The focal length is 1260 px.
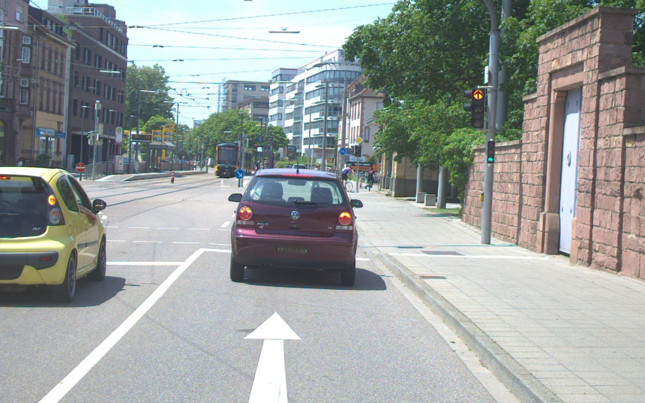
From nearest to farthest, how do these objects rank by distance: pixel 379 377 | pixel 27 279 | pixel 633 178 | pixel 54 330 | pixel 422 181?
pixel 379 377, pixel 54 330, pixel 27 279, pixel 633 178, pixel 422 181

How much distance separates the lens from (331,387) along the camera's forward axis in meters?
8.82

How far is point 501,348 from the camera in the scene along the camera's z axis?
10018 mm

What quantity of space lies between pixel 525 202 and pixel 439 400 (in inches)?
710

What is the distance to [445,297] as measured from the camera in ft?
45.7

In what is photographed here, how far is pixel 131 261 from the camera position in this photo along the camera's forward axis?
18.2m

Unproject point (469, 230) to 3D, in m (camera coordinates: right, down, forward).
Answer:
(3.46, 0.69, 29.75)

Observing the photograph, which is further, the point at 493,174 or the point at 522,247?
the point at 493,174

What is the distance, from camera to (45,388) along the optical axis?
338 inches

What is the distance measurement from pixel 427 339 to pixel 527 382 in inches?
108

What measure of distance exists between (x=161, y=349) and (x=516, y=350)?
9.50ft

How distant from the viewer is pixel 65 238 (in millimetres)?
13161

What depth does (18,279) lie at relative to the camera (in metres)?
13.1

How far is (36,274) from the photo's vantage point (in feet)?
42.9

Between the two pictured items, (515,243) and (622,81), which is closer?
(622,81)

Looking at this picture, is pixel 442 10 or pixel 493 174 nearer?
pixel 493 174

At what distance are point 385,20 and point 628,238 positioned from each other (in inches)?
952

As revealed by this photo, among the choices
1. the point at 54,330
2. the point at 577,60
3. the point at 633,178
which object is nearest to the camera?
the point at 54,330

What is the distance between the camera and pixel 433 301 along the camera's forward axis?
14.5 m

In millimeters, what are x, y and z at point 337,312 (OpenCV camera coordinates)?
(163, 1153, 13193)

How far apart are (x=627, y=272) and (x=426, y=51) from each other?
19711mm

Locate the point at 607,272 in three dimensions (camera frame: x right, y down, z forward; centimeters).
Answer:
(408, 100, 1804)

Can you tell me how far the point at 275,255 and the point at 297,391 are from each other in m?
6.98
